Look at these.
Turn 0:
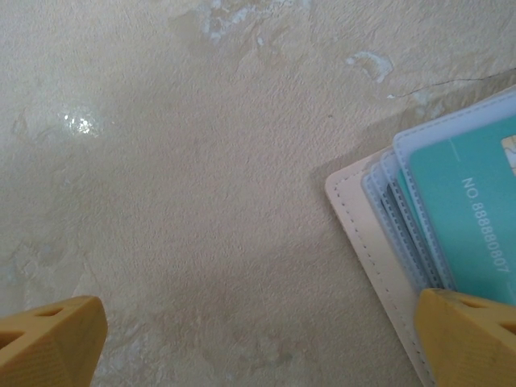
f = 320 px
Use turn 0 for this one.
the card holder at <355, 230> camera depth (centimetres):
10.4
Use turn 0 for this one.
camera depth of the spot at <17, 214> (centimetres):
13.1
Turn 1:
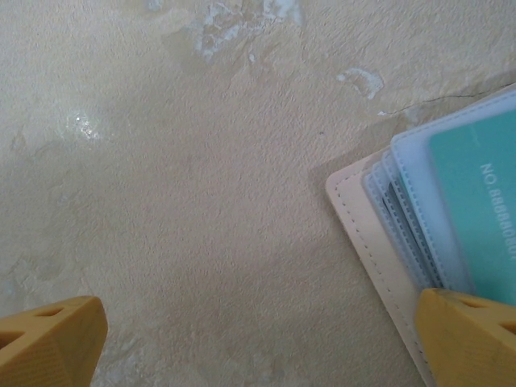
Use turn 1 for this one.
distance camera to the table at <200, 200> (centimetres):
11.7
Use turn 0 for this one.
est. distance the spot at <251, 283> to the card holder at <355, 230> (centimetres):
4.0
